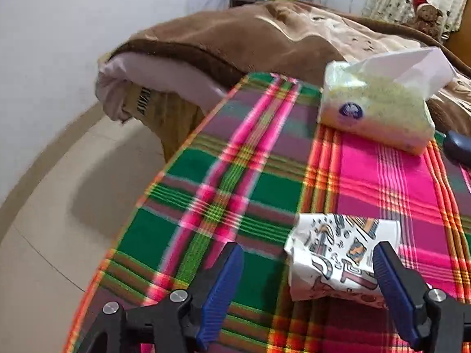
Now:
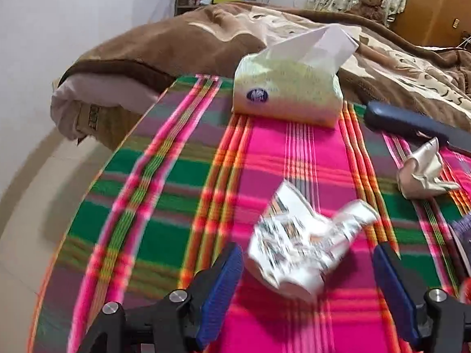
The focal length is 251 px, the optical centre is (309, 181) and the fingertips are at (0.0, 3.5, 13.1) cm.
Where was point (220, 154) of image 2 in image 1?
[311, 172]
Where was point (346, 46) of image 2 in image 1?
[442, 72]
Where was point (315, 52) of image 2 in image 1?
[412, 73]
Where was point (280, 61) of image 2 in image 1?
[376, 77]
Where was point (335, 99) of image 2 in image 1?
[428, 127]
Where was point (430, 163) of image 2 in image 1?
out of view
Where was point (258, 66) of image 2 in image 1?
[353, 78]
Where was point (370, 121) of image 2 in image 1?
[449, 151]
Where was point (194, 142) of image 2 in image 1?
[279, 154]
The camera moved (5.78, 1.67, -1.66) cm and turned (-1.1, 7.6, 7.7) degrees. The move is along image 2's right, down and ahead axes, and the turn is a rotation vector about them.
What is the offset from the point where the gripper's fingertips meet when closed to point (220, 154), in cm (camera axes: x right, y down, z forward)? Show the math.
Same point in image 1: (311, 172)
Lens distortion: too large to triangulate
Depth by eye ~ 22.9 cm
Right of the camera ~ -8.6 cm
Down from the camera ~ -2.6 cm
Offset = (right, down, depth) - fingertips = (-8.6, -2.6, 22.9) - (0.0, 3.5, 13.1) = (-8.6, -6.1, 9.8) cm
Is that point where the fingertips would close? no
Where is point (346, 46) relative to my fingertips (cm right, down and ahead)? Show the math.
Same point in image 1: (442, 72)
Lens distortion: too large to triangulate
Depth by eye ~ 26.2 cm
Right of the camera ~ 4.3 cm
Down from the camera ~ -15.9 cm
Offset = (right, down, depth) - fingertips = (4.3, -15.9, 26.2) - (0.0, 3.5, 13.1) = (4.3, -19.4, 13.1) cm
Is that point where the fingertips would close? no
